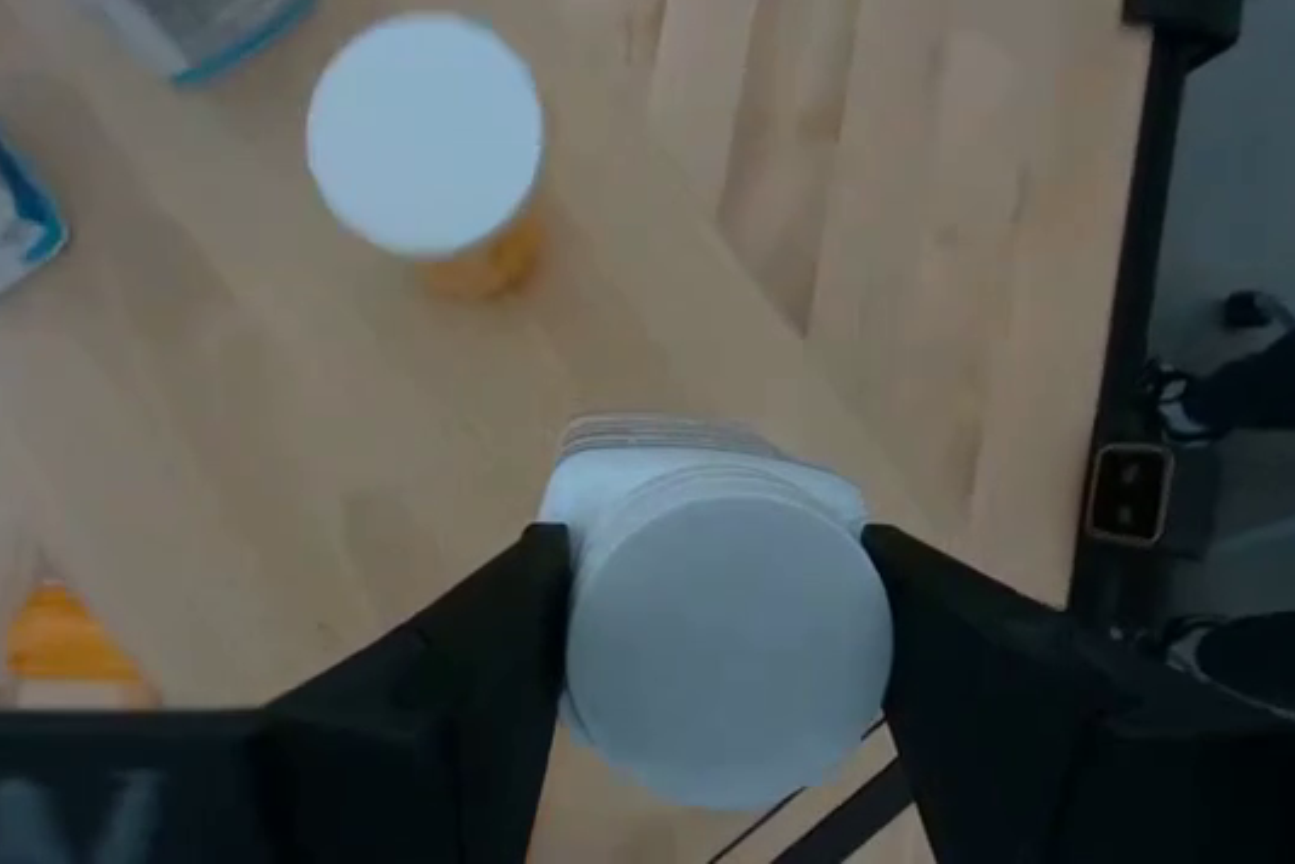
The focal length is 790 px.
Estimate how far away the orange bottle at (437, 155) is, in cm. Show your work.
Real size: about 4.4 cm
Endpoints: (309, 155), (542, 155)
Size in pixels = 542 - 309 = 233 px
Depth = focal length * real size / size in pixels = 790 * 4.4 / 233 = 14.9 cm
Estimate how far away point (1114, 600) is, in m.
0.37
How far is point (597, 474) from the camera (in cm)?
11.0
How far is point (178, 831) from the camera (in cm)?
3.4
